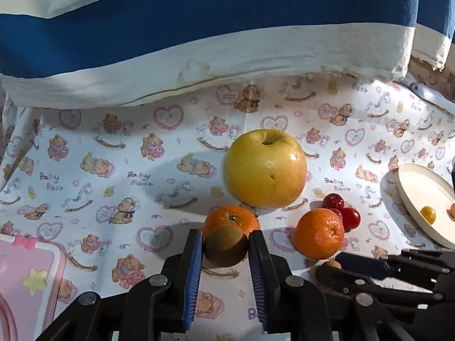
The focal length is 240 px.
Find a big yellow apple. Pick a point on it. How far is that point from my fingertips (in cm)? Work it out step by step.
Where the fingertips would meet: pixel (222, 236), depth ≈ 13.1 cm
Big yellow apple: pixel (265, 160), depth ≈ 21.4 cm
Ahead = object depth − fingertip depth = 21.4 − 13.1 = 8.3 cm
Right of the fingertips ≈ 4.0 cm
Down from the fingertips ≈ -4.8 cm
Straight-line distance = √(ahead² + right² + down²) = √(8.3² + 4.0² + (-4.8)²) = 10.4 cm
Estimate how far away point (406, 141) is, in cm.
31.4
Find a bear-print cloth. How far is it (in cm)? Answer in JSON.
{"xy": [116, 186], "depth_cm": 26.6}
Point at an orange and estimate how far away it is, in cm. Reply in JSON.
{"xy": [320, 231], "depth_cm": 19.0}
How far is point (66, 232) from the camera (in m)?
0.211
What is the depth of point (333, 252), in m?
0.191
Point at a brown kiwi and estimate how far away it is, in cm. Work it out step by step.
Position in the image: (227, 245)
Opposite edges: (210, 261), (242, 230)
Size in the image = √((242 − 210)² + (261 − 230)²) = 45 px
True size ≈ 2.3 cm
Distance = focal length × true size ÷ size in the image = 240 × 2.3 ÷ 45 = 12.3 cm
